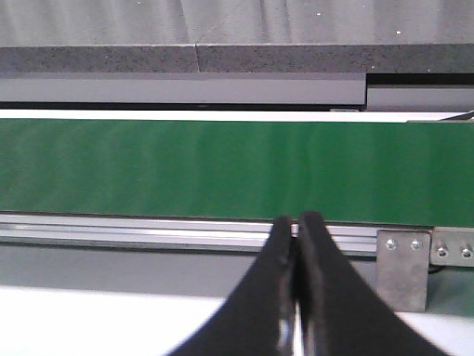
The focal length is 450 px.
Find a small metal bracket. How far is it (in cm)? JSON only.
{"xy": [402, 250], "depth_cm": 29.4}
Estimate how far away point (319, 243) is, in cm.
9.6
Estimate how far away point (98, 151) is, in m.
0.40
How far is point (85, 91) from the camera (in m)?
0.64
